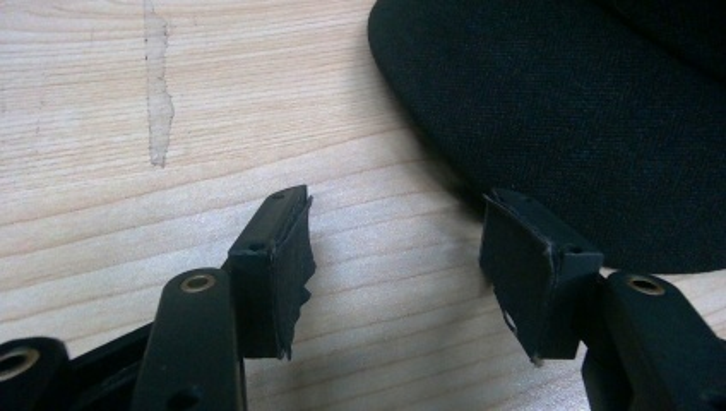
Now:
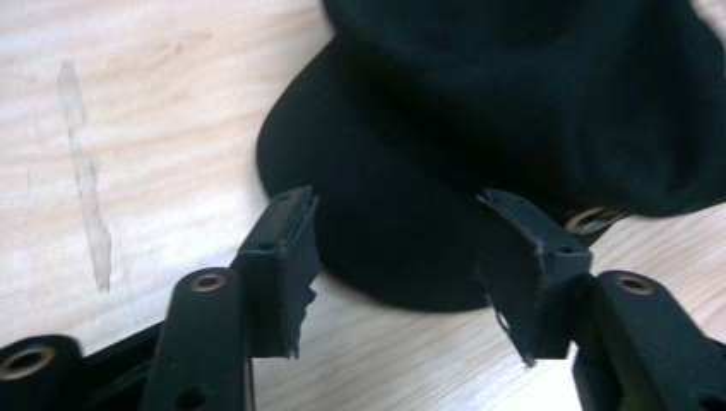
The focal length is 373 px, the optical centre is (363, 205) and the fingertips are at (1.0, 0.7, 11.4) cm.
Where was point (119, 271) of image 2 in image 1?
[178, 146]
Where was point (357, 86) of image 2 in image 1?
out of view
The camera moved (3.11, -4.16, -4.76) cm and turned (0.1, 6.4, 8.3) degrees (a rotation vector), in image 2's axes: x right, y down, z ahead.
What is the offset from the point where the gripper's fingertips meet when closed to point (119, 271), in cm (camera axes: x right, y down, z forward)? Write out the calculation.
In image 1: (178, 146)
Lens distortion: small
With the camera's turn undone = (178, 146) rotated by (-0.1, -6.4, -8.3) degrees = (116, 175)
Shift in y = 175 - 271 = -96 px
Pixels from centre = 175 - 205 = -30 px
Depth = (focal length · move down - pixels from centre · move ahead) / shift = (373 · (-4.16) - (-30) · (-4.76)) / (-96) = (-1551.68 - 142.8) / (-96) = -1694.48 / (-96) = 17.7 cm
Right of the camera = (x - centre x) · depth / focal length = (119 - 363) · 17.7 / 373 = -11.6 cm
Down from the camera = (y - centre y) · depth / focal length = (271 - 205) · 17.7 / 373 = 3.1 cm
From the fingertips = (right, down, depth) - fingertips = (-11.6, 3.1, 17.7) - (1.0, 0.7, 11.4) = (-12.6, 2.4, 6.3) cm
Would the fingertips close on that exact spot? no
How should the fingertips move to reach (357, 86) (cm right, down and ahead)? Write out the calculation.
In image 1: out of view, so can't triangulate
Depth ≈ 21.2 cm
Right of the camera = (x - centre x) · depth / focal length = (357 - 363) · 21.2 / 373 = -0.3 cm
Down from the camera = (y - centre y) · depth / focal length = (86 - 205) · 21.2 / 373 = -6.8 cm
From the fingertips = (right, down, depth) - fingertips = (-0.3, -6.8, 21.2) - (1.0, 0.7, 11.4) = (-1.3, -7.5, 9.8) cm
Would the fingertips close on that exact spot? no
